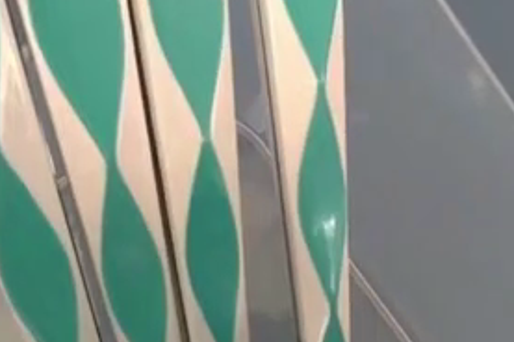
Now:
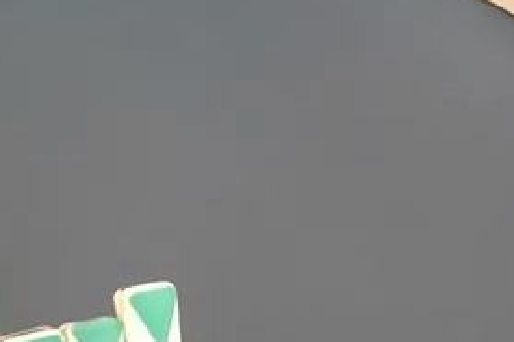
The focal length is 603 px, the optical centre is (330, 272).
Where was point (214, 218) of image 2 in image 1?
out of view
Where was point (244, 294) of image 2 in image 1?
out of view
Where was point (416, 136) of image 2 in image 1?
out of view
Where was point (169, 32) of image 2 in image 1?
out of view
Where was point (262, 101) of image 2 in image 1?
out of view
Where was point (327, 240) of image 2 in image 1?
out of view
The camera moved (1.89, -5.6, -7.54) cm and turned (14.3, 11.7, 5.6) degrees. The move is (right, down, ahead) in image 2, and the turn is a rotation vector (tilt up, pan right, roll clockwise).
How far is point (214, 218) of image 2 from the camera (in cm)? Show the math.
Same point in image 1: out of view, so can't triangulate
Estimated depth: about 27.7 cm
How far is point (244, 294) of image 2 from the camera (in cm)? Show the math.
Same point in image 1: out of view, so can't triangulate
Estimated depth: about 27.1 cm
